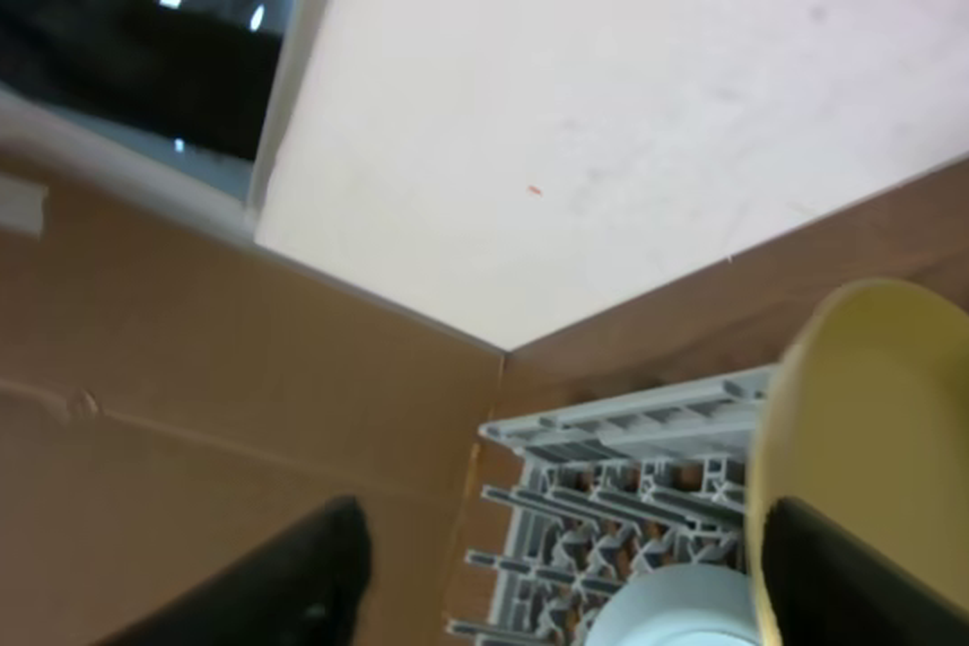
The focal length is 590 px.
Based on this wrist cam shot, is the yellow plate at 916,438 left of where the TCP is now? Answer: no
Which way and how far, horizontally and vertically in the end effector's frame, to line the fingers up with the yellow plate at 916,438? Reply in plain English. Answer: To line the gripper up with the yellow plate at 916,438 in its own frame, it should move 10.4 cm to the right and 3.1 cm down.
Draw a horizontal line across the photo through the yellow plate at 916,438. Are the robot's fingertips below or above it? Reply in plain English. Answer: In the photo, the robot's fingertips are below the yellow plate at 916,438.
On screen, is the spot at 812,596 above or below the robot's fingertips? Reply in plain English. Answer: The spot at 812,596 appears below the robot's fingertips in the picture.
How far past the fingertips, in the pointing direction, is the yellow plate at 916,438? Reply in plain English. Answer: The approach-axis offset between the TCP and the yellow plate at 916,438 is 6.5 cm.
